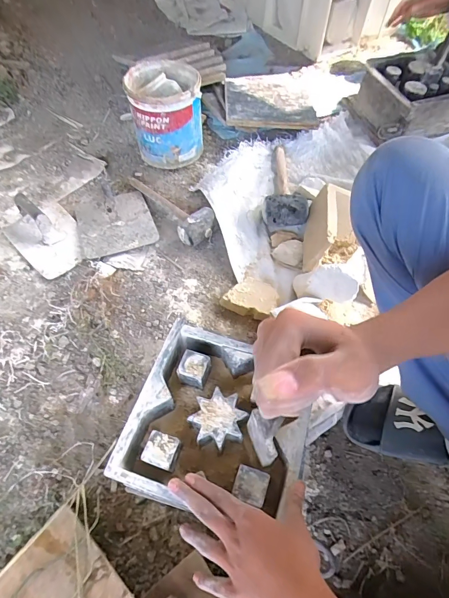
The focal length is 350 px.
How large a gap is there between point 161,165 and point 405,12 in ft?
2.715

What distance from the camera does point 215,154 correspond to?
3.145ft

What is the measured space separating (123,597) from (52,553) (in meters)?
0.133

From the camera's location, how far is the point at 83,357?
2.163 ft

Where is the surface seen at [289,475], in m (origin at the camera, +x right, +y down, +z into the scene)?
(0.080, 0.216, 0.434)

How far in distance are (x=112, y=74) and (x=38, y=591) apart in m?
1.297

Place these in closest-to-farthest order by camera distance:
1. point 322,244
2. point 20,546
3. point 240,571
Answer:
point 240,571 → point 20,546 → point 322,244

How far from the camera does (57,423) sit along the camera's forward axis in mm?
596

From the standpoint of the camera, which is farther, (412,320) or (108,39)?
(108,39)

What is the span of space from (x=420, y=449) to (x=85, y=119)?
115.6cm

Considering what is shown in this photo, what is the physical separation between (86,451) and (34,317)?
0.290 meters

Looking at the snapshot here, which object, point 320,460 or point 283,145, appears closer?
point 320,460

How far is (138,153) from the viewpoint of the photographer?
971mm

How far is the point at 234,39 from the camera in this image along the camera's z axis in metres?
1.228

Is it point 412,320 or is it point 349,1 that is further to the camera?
point 349,1

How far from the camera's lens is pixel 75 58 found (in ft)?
4.020

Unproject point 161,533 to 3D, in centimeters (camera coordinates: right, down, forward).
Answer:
(-9.1, 33.9, 51.2)

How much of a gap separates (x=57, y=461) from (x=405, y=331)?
1.778 ft

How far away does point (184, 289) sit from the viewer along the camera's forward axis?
0.745m

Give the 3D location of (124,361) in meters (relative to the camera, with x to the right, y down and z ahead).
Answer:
(-0.184, 0.116, 0.654)

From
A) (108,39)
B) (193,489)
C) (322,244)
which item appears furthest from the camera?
(108,39)

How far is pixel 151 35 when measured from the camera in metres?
1.238

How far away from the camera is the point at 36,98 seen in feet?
3.640
